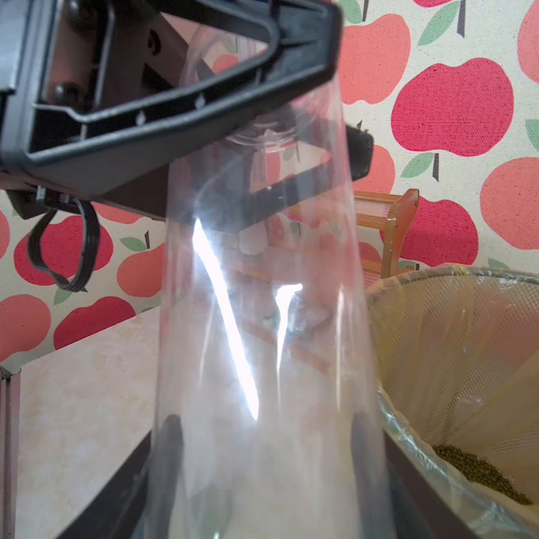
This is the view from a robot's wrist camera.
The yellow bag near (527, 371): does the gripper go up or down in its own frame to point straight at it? Go down.
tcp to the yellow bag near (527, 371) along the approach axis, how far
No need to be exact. 17 cm in the pointing direction.
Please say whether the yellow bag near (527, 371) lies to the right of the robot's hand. Yes
